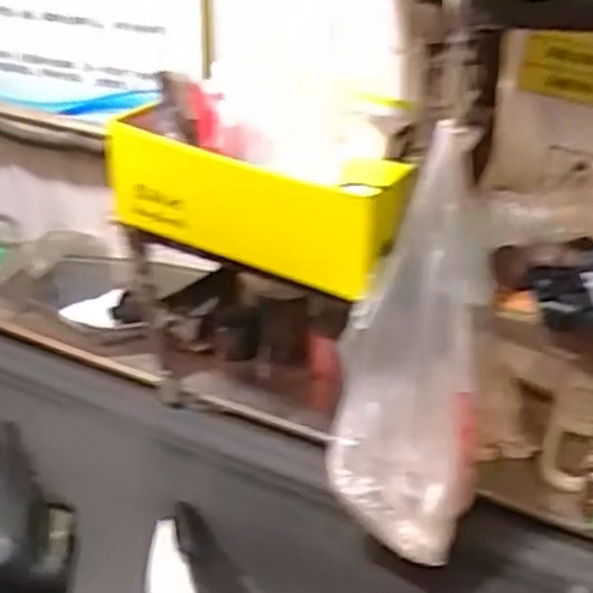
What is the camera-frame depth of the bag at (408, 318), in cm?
82.3
